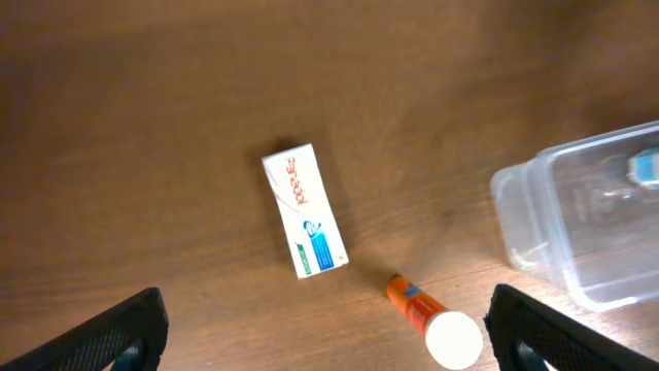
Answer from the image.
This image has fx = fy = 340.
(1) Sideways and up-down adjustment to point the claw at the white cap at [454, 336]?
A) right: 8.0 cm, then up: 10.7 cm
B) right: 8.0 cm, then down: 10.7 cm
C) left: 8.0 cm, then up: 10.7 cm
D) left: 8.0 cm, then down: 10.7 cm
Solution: B)
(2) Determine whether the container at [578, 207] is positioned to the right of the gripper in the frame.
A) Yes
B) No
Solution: A)
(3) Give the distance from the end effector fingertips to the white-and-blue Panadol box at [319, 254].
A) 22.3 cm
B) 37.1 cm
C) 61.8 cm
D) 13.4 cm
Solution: A)
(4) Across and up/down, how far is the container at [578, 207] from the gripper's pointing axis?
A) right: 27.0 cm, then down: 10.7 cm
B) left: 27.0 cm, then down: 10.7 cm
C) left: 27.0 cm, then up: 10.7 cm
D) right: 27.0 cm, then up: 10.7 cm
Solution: A)
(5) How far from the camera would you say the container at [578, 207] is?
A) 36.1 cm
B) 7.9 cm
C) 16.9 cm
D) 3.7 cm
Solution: A)
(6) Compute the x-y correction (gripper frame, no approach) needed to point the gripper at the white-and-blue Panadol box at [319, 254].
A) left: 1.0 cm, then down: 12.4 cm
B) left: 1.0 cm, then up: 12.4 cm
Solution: A)
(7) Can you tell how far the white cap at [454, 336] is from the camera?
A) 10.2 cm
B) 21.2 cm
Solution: B)
